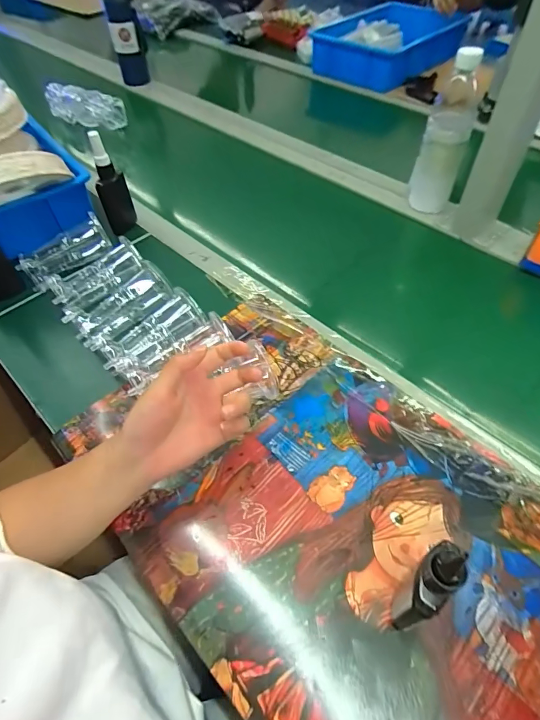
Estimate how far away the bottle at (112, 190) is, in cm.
64.6
